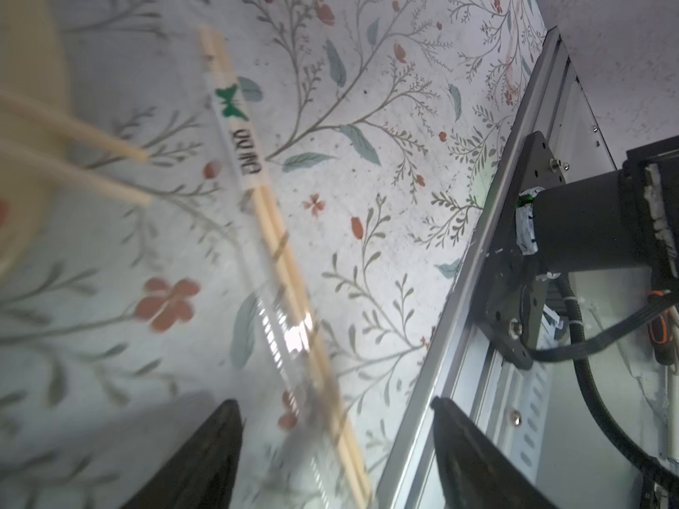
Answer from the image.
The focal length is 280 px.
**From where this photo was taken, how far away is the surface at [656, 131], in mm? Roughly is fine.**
~387 millimetres

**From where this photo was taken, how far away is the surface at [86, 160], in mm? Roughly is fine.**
~87 millimetres

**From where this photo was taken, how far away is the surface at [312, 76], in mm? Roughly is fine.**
~136 millimetres

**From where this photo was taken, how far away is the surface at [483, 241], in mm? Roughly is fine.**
~197 millimetres

